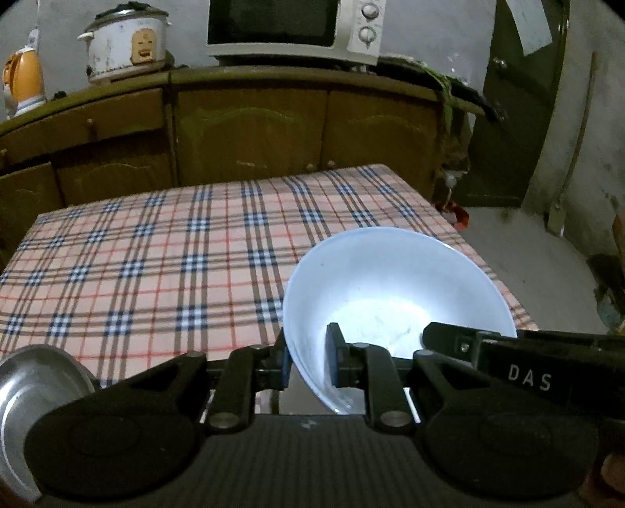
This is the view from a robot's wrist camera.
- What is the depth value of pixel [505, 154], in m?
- Approximately 1.429 m
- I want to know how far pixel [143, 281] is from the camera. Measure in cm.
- Approximately 34.6 cm
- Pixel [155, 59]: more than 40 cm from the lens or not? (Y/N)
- Y
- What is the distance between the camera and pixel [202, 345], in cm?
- Approximately 28.9 cm
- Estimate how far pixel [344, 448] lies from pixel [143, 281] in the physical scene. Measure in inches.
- Approximately 14.8 in
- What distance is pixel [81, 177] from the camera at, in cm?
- Approximately 56.4 cm
